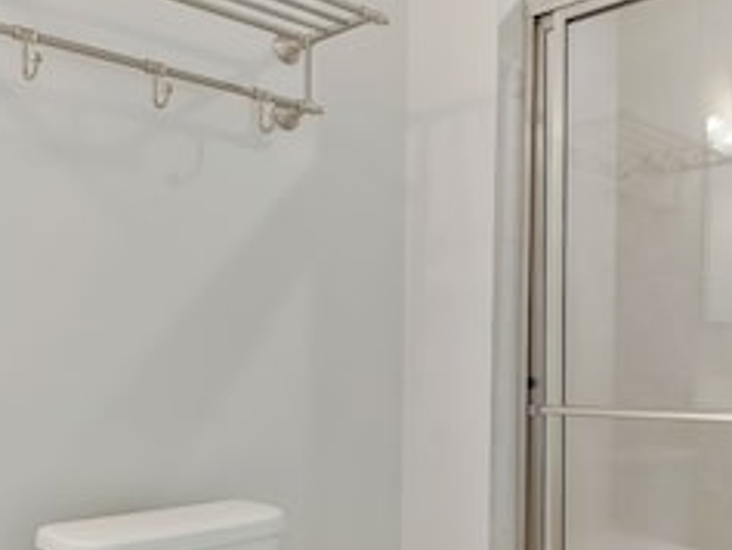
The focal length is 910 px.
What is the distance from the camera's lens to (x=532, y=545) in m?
1.94

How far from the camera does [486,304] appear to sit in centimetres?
197

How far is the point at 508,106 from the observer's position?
2030 millimetres

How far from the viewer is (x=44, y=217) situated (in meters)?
1.69

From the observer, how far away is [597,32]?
1960 millimetres

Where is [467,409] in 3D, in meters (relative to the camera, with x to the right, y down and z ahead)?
(0.23, 0.30, 1.99)

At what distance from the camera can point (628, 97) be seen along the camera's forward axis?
190 cm

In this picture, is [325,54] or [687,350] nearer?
[687,350]

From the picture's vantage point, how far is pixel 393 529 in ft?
6.87

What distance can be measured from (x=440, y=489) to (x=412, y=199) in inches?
26.5

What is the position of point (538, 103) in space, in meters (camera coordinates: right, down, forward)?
(0.39, -0.38, 2.04)

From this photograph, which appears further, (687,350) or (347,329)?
(347,329)

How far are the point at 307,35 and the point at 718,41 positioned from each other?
0.81 meters

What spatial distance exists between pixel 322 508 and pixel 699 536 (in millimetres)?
814

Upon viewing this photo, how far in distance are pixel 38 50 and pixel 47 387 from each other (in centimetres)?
55

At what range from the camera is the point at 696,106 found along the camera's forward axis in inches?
69.8

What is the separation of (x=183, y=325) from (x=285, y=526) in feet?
1.43

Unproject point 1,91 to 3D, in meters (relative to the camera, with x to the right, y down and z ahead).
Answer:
(-0.56, -0.28, 1.67)

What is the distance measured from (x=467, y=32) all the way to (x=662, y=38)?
445 millimetres

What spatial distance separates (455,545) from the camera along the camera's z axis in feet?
6.52
